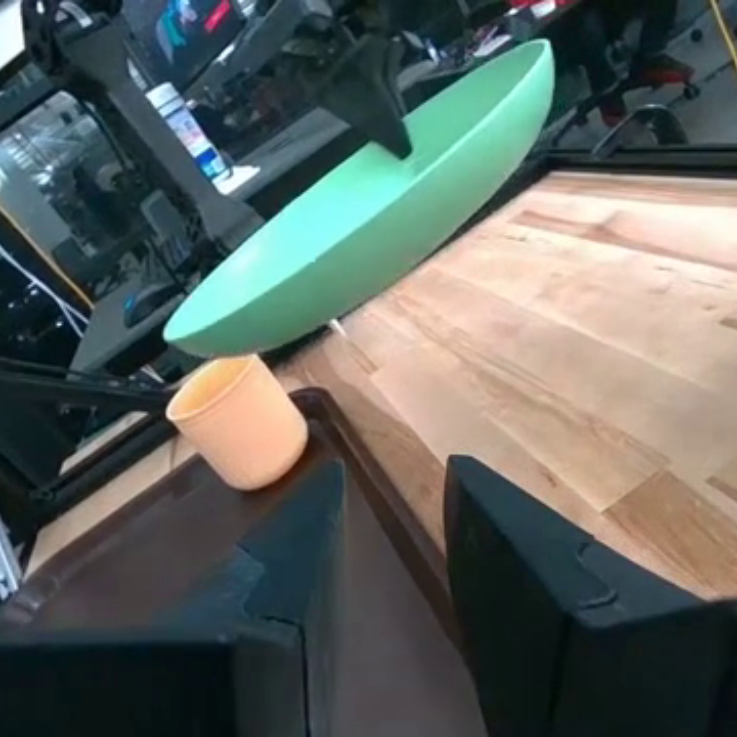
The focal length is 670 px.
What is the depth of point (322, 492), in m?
0.09
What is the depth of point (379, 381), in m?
0.59
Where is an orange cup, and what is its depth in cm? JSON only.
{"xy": [236, 416], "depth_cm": 50.3}
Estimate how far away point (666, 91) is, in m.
3.25
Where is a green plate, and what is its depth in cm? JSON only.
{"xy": [353, 234], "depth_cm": 26.0}
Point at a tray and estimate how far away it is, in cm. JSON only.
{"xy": [113, 582], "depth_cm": 55.5}
